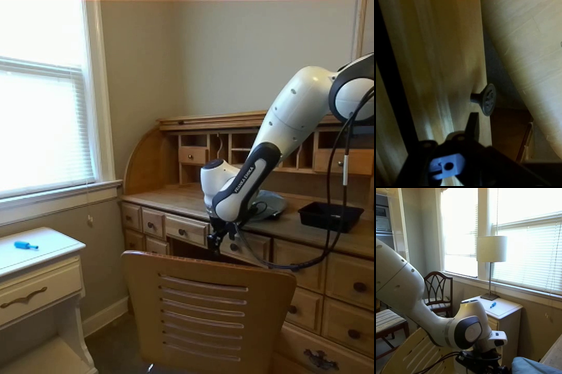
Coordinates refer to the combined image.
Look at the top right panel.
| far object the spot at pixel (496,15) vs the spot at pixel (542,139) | the spot at pixel (542,139) |
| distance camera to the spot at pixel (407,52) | 12.4cm |
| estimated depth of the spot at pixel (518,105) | 90.1cm |
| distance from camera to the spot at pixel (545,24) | 35.2cm |
